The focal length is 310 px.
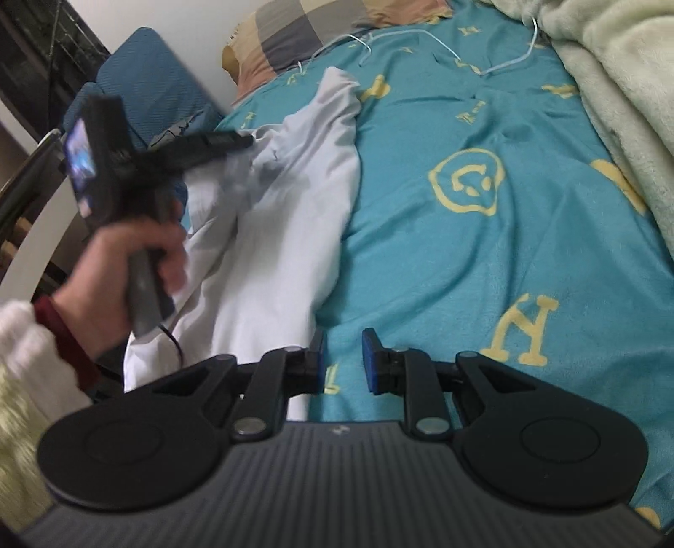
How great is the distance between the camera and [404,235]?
259mm

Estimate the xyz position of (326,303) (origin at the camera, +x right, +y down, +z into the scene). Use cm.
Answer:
(-1.3, 3.7, 25.3)

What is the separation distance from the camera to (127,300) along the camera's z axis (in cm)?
20.3

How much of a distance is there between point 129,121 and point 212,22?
1.929 feet

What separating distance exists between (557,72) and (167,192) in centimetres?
49.8

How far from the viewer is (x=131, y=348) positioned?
12.30 inches

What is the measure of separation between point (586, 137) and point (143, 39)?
5.022 ft

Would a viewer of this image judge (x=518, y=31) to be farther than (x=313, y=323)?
Yes

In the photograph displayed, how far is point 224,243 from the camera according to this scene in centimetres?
32.9

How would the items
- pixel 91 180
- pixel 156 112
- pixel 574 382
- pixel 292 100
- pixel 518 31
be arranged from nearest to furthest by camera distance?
1. pixel 574 382
2. pixel 91 180
3. pixel 518 31
4. pixel 292 100
5. pixel 156 112

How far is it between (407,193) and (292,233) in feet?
0.368

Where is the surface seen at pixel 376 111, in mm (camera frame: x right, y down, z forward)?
(50, -213, 417)

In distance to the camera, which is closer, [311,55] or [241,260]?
[241,260]

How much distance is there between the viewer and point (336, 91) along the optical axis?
401mm

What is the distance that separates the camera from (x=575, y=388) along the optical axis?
0.428ft

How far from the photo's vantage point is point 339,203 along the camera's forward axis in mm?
297

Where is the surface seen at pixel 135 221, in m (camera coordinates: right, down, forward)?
(-0.154, -0.027, 0.197)

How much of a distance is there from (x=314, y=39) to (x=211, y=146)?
2.577 feet

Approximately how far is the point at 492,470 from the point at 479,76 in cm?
50.2

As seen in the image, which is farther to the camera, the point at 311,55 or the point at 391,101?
the point at 311,55

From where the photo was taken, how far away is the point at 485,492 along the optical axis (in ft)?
0.122

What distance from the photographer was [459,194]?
25.2cm

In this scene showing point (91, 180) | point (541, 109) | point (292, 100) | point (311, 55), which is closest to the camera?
point (91, 180)
